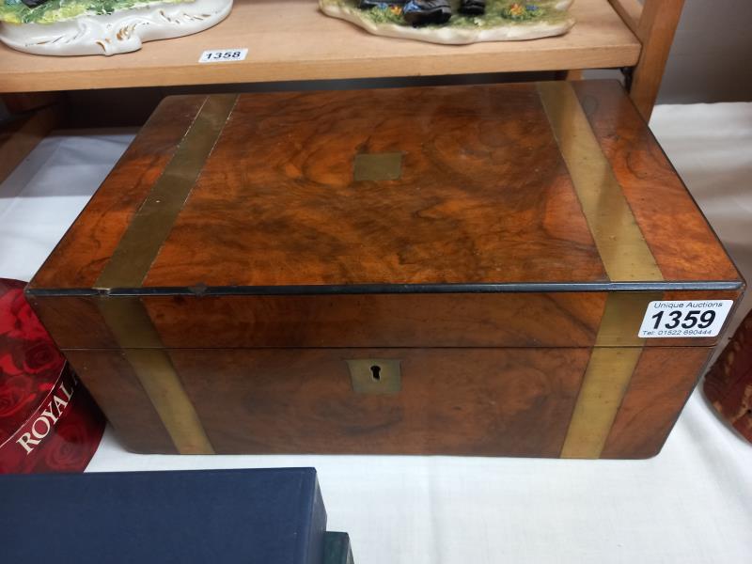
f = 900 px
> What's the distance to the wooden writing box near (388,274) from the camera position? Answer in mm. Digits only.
487
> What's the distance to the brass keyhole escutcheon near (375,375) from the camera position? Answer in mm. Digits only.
526
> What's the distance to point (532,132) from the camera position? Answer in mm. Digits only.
585
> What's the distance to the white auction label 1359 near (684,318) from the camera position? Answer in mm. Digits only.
481
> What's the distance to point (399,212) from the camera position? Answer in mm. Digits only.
527
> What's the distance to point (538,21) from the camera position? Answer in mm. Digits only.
644
